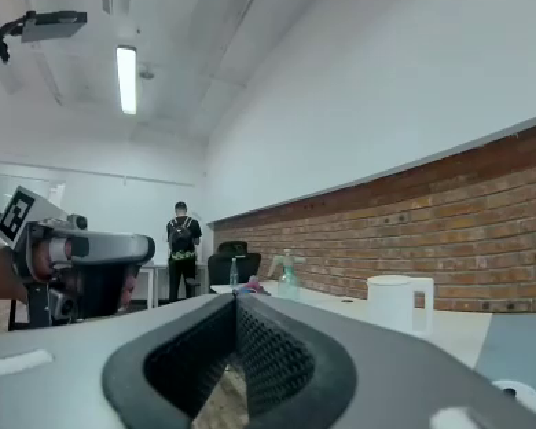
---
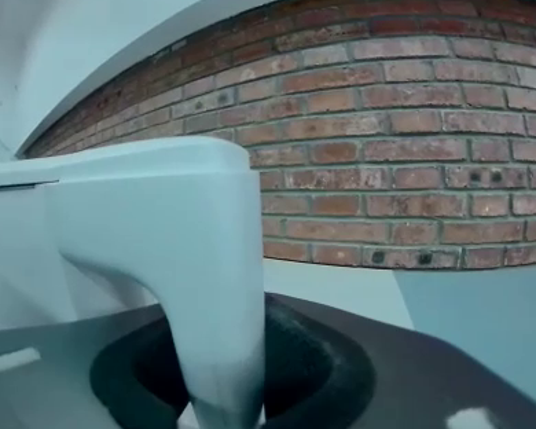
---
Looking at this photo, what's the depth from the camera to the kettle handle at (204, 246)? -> about 0.06 m
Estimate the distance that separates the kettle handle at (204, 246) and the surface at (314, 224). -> about 0.43 m
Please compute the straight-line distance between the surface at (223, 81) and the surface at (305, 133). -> about 0.27 m
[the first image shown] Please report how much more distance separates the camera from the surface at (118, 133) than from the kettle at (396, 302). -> about 2.29 m
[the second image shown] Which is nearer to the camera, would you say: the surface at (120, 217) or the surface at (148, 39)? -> the surface at (120, 217)
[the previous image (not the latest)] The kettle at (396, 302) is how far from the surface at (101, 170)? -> about 3.82 m
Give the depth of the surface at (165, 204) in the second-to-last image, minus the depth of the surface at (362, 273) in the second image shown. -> 2.80 m
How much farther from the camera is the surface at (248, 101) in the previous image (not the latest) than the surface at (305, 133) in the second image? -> 1.77 m
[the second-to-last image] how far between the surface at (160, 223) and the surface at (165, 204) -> about 0.34 m
